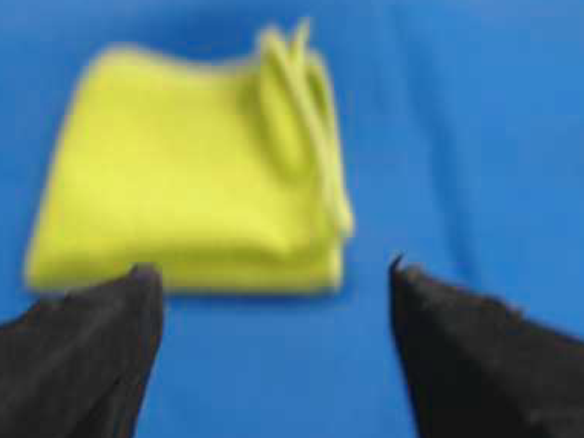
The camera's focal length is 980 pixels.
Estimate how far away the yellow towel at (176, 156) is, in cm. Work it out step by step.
True size ≈ 13.5 cm
Edges: (55, 155), (340, 159)
Apparent size = sqrt((340 - 55)^2 + (159 - 155)^2) = 285 px
Distance = focal length * true size / apparent size = 980 * 13.5 / 285 = 46.4 cm
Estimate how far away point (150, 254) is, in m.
0.420
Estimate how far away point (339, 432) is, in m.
0.362
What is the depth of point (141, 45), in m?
0.570
